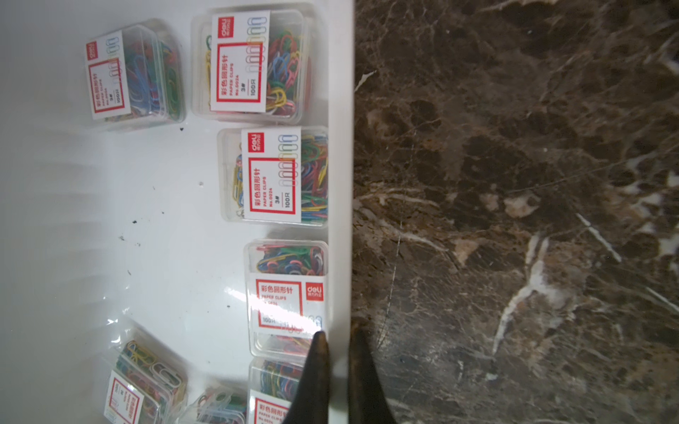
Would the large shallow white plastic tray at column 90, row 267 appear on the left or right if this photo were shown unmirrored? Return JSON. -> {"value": "left"}
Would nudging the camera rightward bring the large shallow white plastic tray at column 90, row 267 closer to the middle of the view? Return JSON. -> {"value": "no"}
